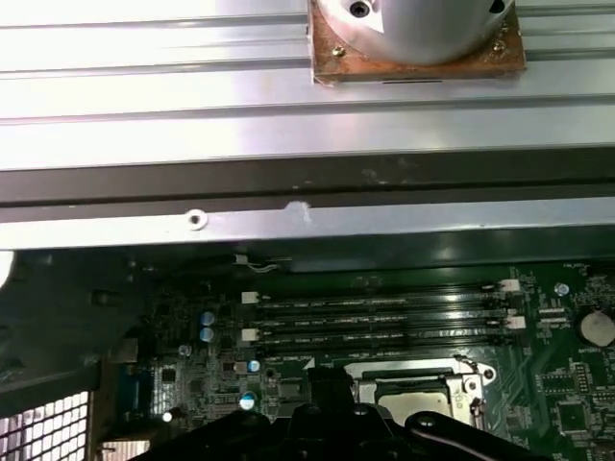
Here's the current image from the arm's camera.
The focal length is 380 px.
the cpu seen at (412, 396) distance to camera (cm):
21
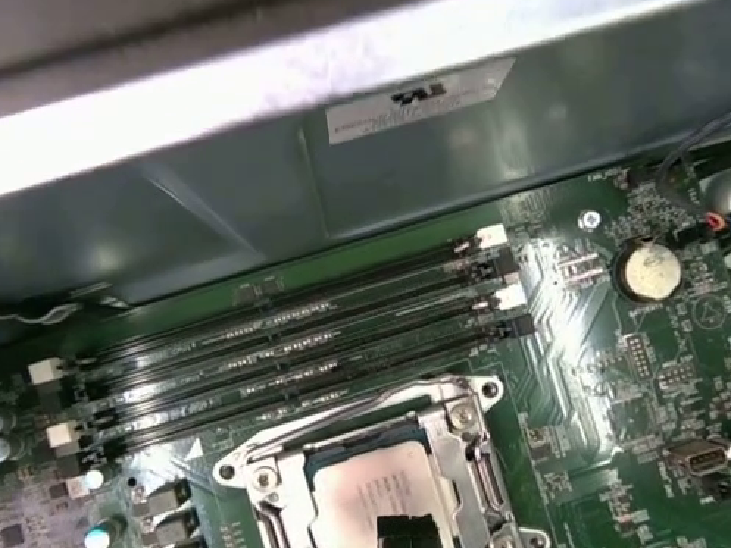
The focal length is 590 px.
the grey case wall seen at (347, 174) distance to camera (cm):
13
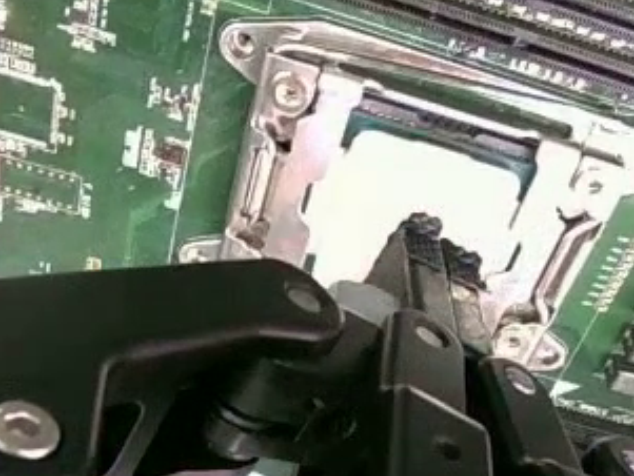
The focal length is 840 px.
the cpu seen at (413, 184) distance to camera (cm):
19
